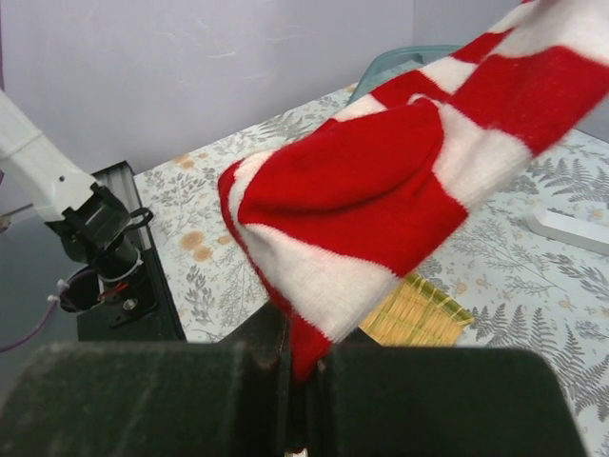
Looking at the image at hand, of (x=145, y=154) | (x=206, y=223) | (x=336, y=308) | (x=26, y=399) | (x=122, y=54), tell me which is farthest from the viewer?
(x=145, y=154)

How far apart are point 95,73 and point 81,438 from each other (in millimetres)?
783

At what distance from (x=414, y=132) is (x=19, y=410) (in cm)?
7.9

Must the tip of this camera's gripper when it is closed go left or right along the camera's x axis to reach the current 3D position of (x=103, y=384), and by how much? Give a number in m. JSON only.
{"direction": "left", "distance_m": 0.016}

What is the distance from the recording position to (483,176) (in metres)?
0.07

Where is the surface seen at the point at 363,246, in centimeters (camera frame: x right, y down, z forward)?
(1.2, 0.3, 7.9)

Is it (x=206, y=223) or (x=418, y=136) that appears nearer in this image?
(x=418, y=136)

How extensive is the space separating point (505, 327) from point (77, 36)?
769mm

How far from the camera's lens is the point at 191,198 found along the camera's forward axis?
668mm

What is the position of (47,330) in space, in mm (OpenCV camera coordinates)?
(-362, 138, 519)

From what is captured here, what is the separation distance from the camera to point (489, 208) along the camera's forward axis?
534 millimetres

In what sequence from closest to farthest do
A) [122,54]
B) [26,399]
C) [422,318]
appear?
1. [26,399]
2. [422,318]
3. [122,54]

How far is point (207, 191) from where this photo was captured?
67.4cm

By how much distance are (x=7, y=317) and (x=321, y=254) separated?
65.9 cm

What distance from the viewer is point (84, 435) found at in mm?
30

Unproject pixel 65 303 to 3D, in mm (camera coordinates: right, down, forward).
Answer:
(-352, 103, 543)

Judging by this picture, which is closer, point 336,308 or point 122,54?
point 336,308

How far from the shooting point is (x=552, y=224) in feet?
1.55

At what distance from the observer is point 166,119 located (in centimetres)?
76.4

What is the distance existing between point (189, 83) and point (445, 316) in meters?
0.64

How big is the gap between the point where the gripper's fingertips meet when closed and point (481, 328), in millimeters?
342

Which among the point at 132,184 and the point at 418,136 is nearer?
the point at 418,136

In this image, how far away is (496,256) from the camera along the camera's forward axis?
0.48 metres

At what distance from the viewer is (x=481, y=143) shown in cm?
7.5

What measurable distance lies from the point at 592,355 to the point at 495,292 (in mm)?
108

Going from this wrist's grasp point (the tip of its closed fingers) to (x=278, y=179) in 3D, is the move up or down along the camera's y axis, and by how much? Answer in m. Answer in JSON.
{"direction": "up", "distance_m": 0.031}

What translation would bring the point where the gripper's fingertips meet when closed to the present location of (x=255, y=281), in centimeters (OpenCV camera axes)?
(-6.6, 4.8, 36.4)
